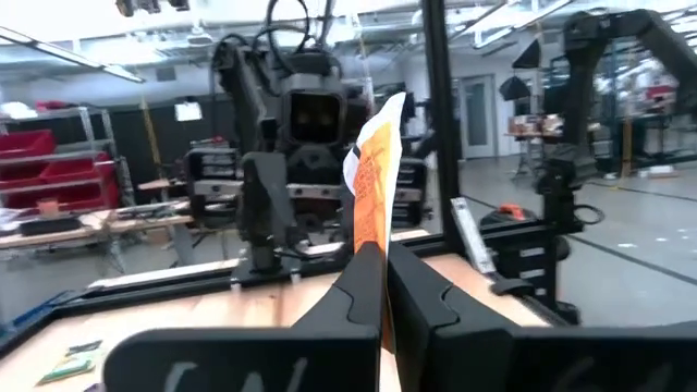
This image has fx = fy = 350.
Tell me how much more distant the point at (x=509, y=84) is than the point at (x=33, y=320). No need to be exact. 4.2 metres
